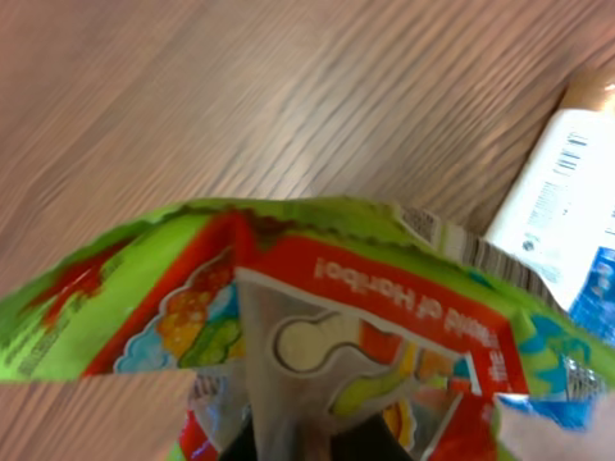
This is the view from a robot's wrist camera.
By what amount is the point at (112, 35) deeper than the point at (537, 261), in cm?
5.0
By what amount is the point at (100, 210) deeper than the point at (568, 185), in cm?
7.5
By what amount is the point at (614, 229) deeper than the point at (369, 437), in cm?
19.3
